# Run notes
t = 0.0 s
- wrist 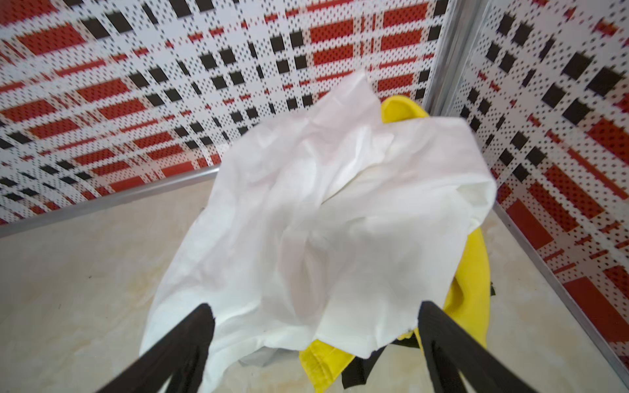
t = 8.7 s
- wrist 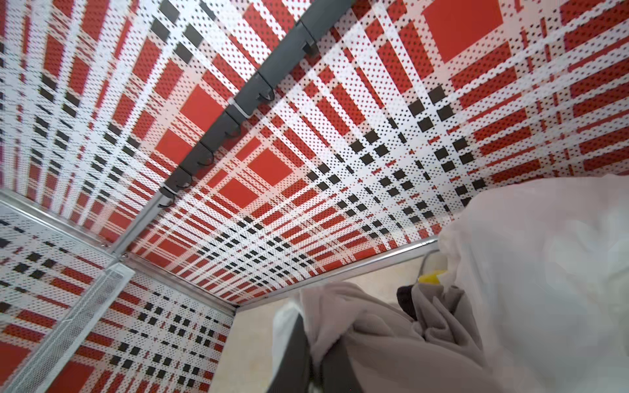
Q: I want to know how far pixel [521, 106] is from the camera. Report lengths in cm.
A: ~31.8 cm.
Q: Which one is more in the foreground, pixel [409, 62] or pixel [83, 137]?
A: Pixel [409, 62].
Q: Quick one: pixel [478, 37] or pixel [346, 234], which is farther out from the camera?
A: Pixel [346, 234].
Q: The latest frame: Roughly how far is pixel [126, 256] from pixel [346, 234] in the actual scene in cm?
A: ~72.1 cm.
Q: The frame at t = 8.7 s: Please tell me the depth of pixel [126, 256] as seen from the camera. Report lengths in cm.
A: ~71.8 cm.
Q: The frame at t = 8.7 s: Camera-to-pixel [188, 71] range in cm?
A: ~33.3 cm.
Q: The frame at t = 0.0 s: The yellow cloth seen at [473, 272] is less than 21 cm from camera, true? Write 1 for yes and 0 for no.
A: 1
